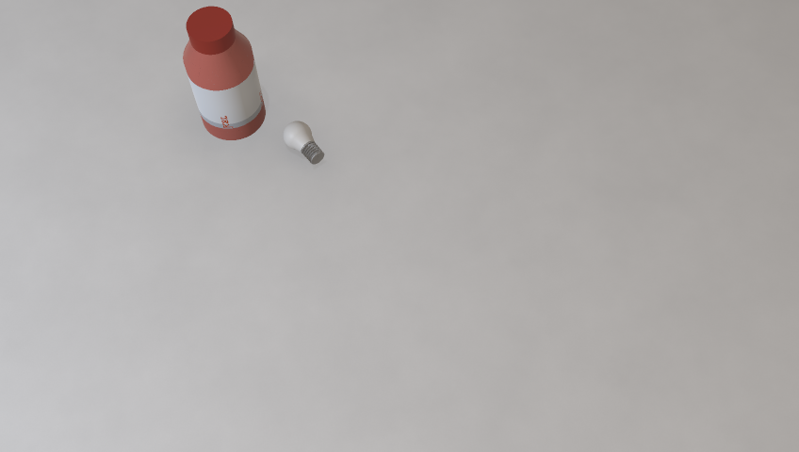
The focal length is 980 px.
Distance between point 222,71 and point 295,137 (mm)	73
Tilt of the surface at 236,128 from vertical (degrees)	1
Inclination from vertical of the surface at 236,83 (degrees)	0
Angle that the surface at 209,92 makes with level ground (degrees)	90
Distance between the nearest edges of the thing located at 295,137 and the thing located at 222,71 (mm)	22
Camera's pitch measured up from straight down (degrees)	29
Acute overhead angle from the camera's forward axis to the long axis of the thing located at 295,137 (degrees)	36
